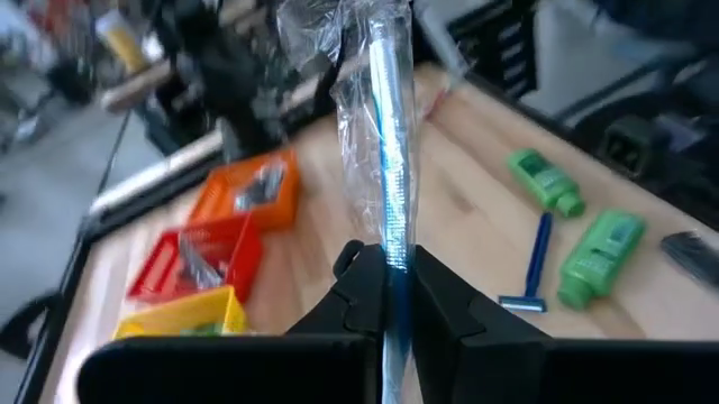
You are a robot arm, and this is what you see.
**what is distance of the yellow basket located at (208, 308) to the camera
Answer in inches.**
Approx. 16.2in.

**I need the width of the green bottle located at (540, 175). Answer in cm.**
Approx. 4.0cm.

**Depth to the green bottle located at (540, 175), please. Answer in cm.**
Approx. 39.3cm.

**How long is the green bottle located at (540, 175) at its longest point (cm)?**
Approx. 10.2cm.

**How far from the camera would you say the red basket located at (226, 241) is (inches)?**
Approx. 20.4in.

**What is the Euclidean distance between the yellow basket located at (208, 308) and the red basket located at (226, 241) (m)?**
Approx. 0.127m.

